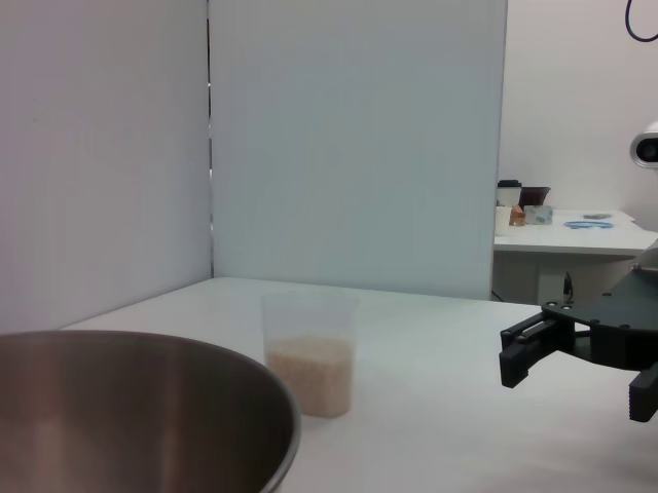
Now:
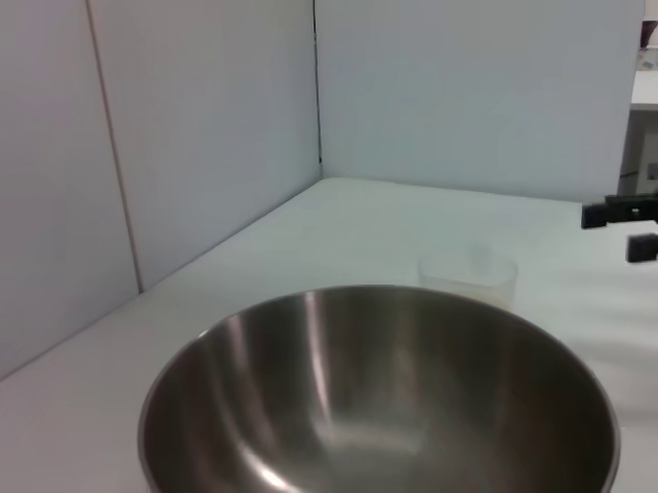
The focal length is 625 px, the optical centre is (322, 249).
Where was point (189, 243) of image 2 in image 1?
[45, 316]
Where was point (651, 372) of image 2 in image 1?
[500, 416]
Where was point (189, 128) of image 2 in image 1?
[57, 196]
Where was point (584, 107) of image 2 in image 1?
[454, 207]
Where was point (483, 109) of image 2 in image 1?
[364, 210]
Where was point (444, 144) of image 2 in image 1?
[330, 244]
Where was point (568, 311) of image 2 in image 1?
[427, 372]
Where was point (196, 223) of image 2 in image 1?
[56, 296]
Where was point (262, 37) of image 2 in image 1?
[150, 129]
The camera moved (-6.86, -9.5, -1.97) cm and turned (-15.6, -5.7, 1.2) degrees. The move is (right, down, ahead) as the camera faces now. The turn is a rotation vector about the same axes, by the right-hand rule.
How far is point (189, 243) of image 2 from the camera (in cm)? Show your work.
In image 1: (45, 316)
Lens distortion: small
Without the rotation = (45, 316) rotated by (15.6, 5.7, -1.2) degrees = (115, 150)
Disparity in y = 150 - 243 = -93 px
Pixels from centre = 150 - 249 = -99 px
Depth = (focal length * move down - pixels from centre * move ahead) / disparity = (625 * (-9.5) - (-99) * (-1.97)) / (-93) = (-5937.5 - 195.03) / (-93) = -6132.53 / (-93) = 65.9 cm
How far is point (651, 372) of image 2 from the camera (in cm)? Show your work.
In image 1: (500, 416)
Lens distortion: small
Without the rotation = (500, 416) rotated by (15.6, 5.7, -1.2) degrees = (564, 240)
Disparity in y = 240 - 372 = -132 px
Pixels from centre = 240 - 249 = -9 px
Depth = (focal length * move down - pixels from centre * move ahead) / disparity = (625 * (-9.5) - (-9) * (-1.97)) / (-132) = (-5937.5 - 17.73) / (-132) = -5955.23 / (-132) = 45.1 cm
